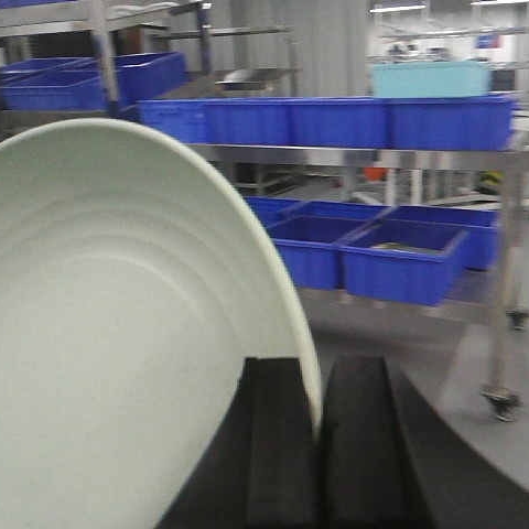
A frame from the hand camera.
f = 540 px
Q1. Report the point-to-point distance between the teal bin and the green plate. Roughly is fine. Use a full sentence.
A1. Going straight from the teal bin to the green plate covers 1477 mm.

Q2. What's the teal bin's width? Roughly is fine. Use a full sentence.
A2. A gripper closing on the teal bin needs an opening of about 96 mm.

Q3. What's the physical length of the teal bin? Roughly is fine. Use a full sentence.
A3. The longest side of the teal bin is approximately 330 mm.

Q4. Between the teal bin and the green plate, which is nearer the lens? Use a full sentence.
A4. Between the green plate and the teal bin, the lens is nearest to the green plate.

